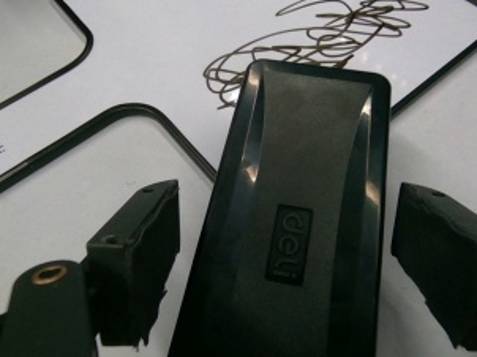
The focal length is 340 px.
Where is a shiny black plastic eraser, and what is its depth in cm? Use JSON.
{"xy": [297, 217], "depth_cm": 8.2}
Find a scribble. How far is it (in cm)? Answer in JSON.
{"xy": [321, 35], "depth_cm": 16.9}
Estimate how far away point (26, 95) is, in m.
0.16
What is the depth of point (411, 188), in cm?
8.9
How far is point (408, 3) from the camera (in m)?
0.18
